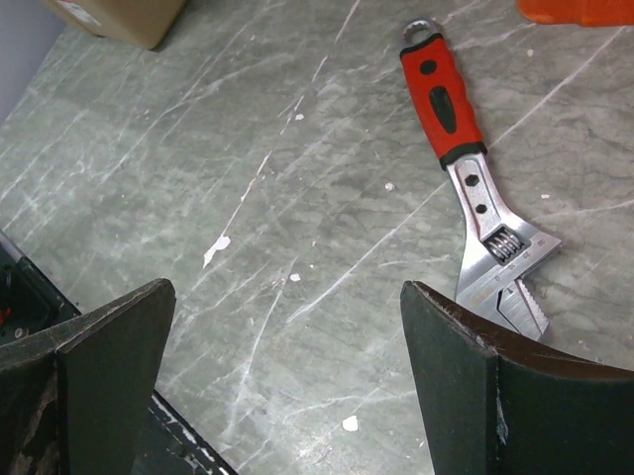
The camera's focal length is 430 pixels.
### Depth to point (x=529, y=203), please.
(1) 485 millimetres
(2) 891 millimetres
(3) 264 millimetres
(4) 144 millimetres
(3) 264 millimetres

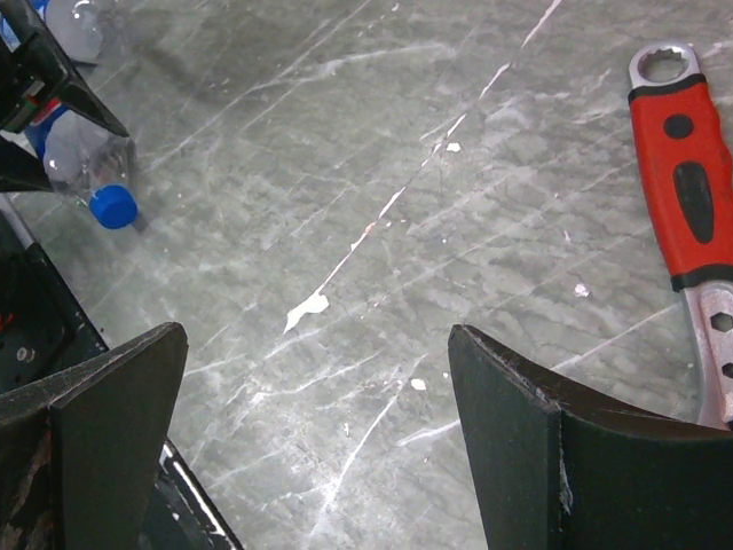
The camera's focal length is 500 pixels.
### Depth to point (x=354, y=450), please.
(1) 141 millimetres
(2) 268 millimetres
(2) 268 millimetres

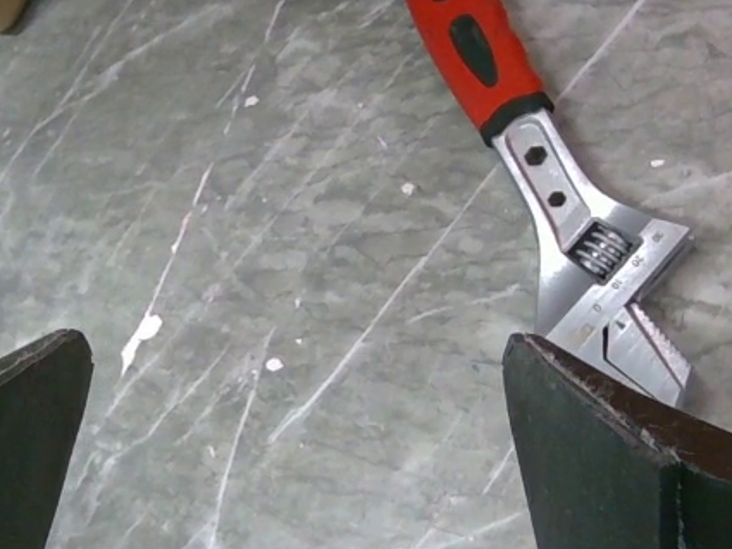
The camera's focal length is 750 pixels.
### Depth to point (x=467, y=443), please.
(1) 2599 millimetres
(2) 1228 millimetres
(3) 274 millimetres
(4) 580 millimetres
(3) 274 millimetres

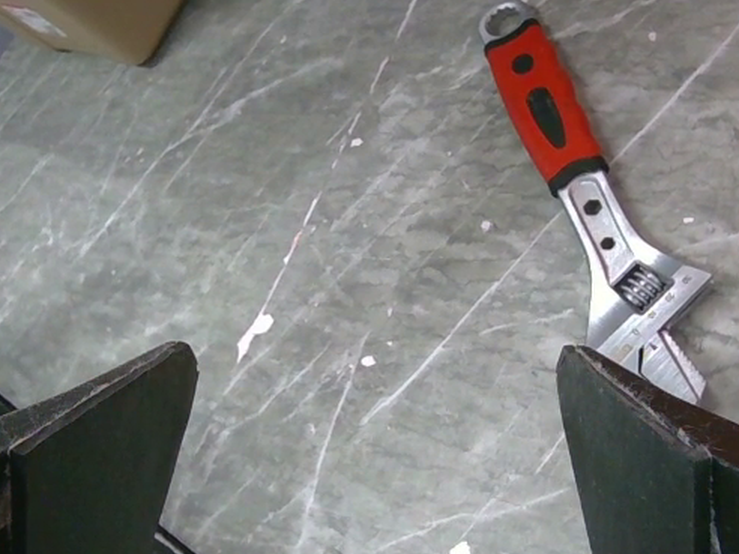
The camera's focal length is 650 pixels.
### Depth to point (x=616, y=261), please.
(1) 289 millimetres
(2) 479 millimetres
(1) 289 millimetres

